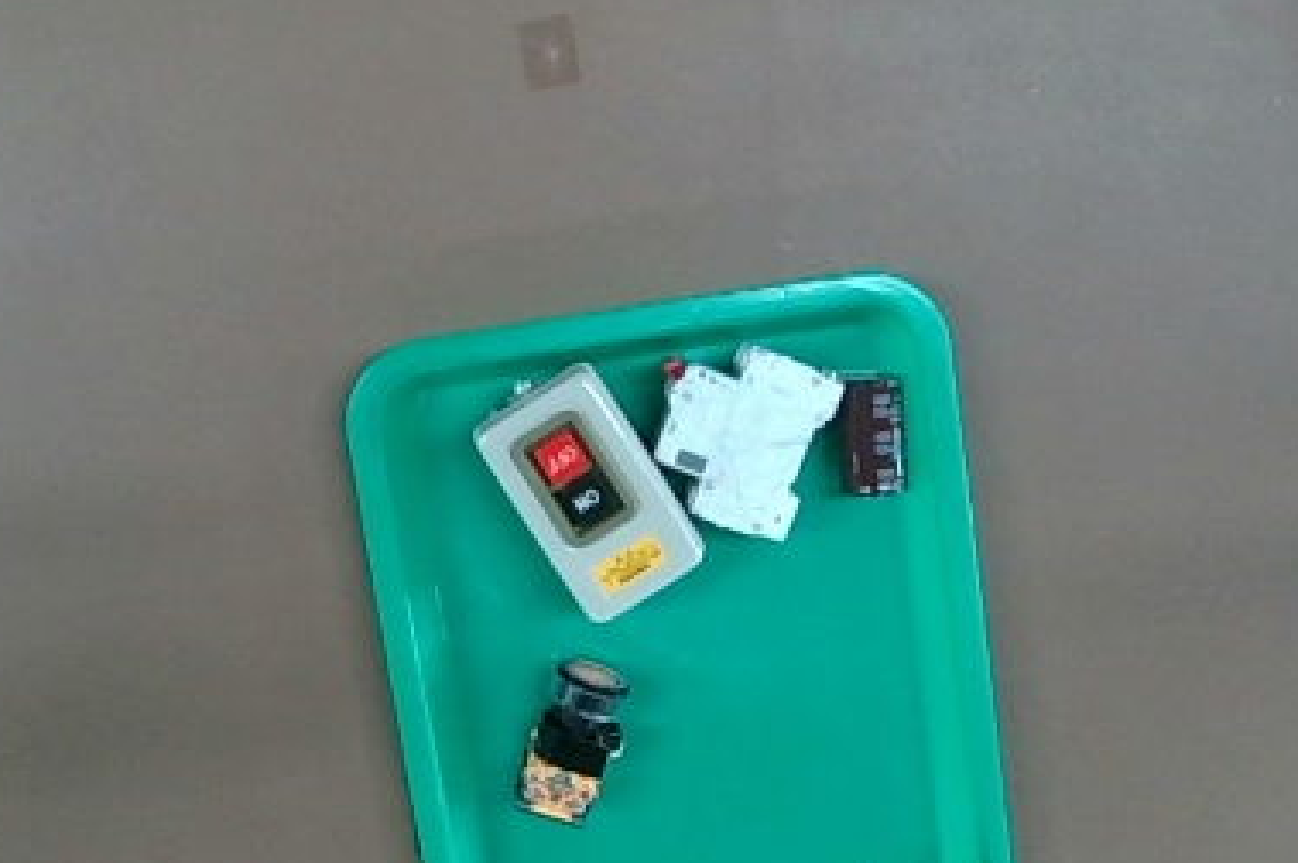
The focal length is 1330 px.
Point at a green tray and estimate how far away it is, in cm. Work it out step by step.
Location: (813, 734)
Edge pixels: (398, 709), (980, 617)
Span in the image = √((980 - 398)² + (709 - 617)²) = 589 px
Real span ≈ 26.1 cm
Depth = focal length × real span / span in the image = 1330 × 26.1 / 589 = 58.9 cm
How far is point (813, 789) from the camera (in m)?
0.614
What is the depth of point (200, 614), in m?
0.601
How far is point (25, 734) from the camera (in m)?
0.606
